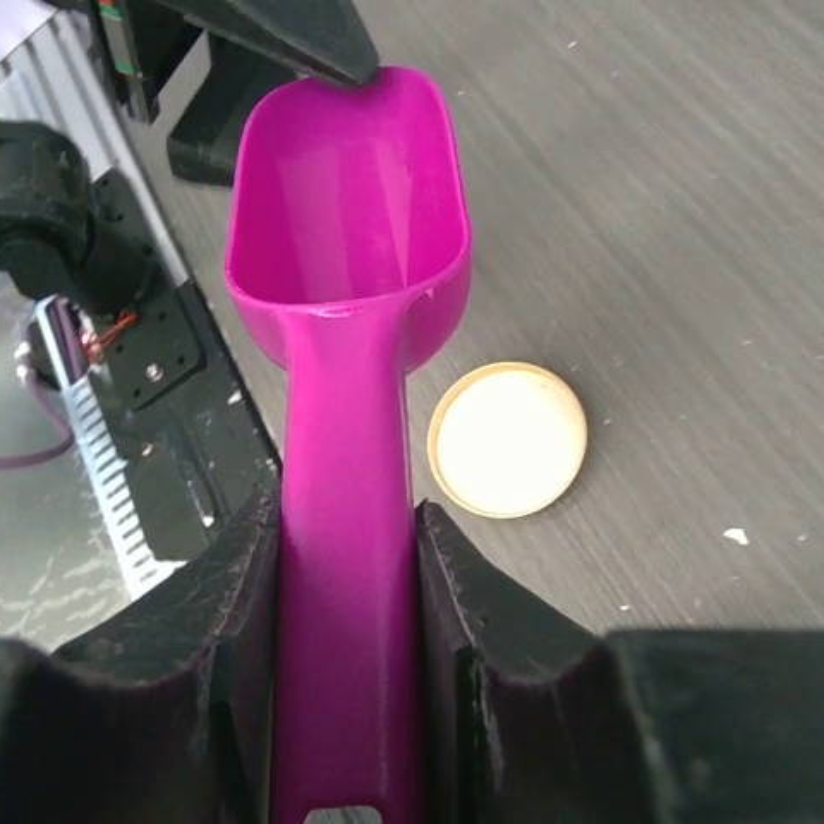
estimated width of the lid at x=510, y=424 (inches): 3.4
the purple scoop/the lid at x=510, y=424 farther from lens: lid
